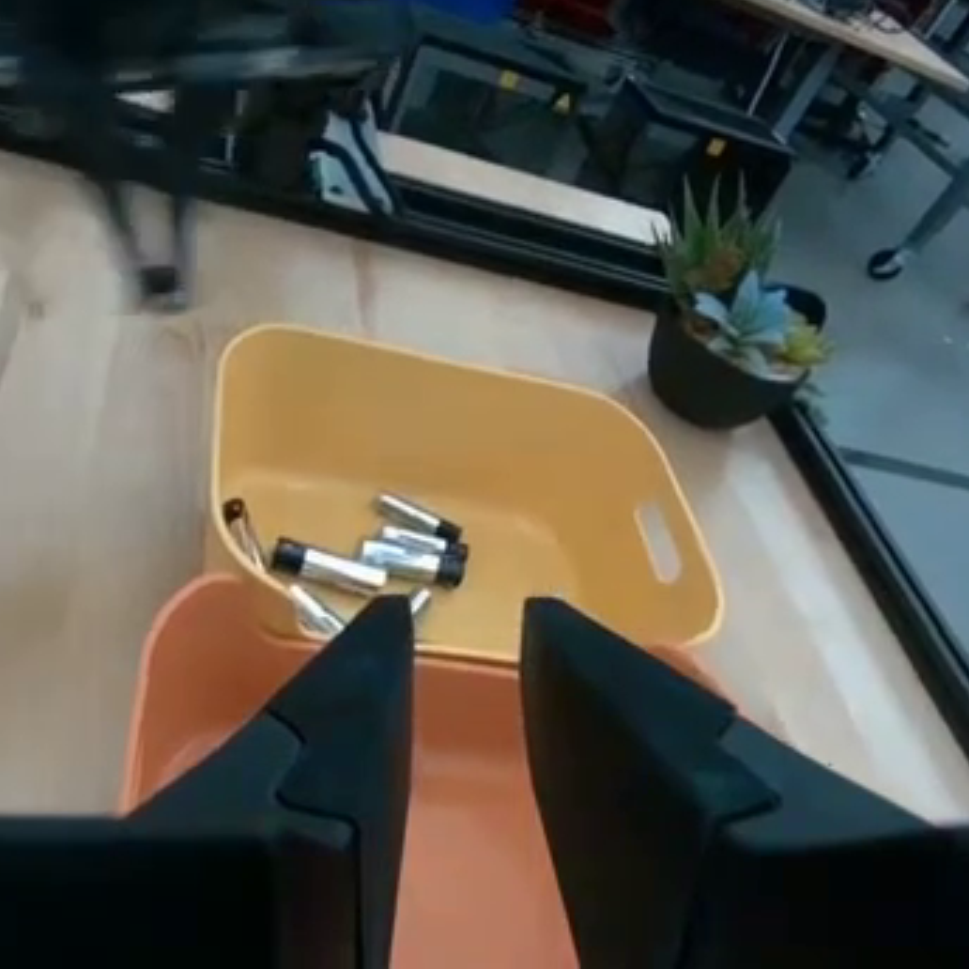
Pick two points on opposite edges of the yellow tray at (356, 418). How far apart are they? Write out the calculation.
Real size: about 21.1 cm
Edges: (211, 469), (700, 537)
Size in pixels = sqrt((700 - 211)^2 + (537 - 469)^2) = 494 px
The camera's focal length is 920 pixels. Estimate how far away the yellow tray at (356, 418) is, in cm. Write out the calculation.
Distance from the camera = focal length * real size / size in pixels = 920 * 21.1 / 494 = 39.3 cm
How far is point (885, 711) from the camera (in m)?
0.455
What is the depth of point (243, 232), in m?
0.572
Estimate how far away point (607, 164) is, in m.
2.376
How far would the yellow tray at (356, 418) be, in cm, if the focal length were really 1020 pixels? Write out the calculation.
Distance from the camera = focal length * real size / size in pixels = 1020 * 21.1 / 494 = 43.6 cm
